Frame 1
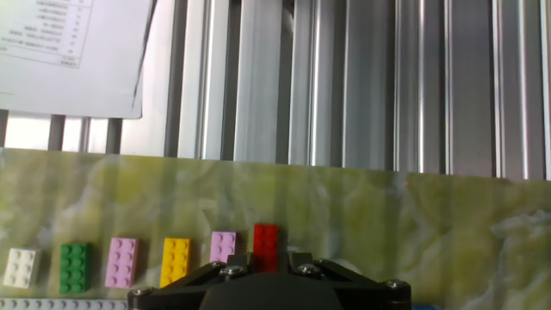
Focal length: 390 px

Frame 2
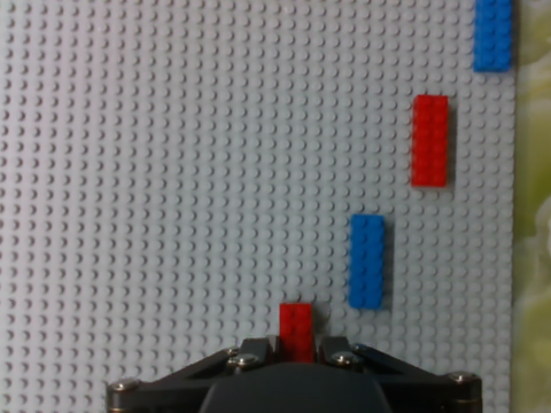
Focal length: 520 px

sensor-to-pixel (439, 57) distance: 10.7 inches.
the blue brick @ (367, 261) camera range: 10.2 inches.
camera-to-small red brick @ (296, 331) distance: 9.7 inches.
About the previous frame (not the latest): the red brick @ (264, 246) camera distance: 10.3 inches.
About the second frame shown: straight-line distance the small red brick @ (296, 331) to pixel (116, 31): 6.9 inches.
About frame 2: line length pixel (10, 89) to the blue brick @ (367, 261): 7.9 inches.
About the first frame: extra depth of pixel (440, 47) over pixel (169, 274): 1.6 inches.
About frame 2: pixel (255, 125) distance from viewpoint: 10.6 inches.
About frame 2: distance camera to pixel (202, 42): 10.7 inches.
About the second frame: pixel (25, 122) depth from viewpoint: 10.6 inches.
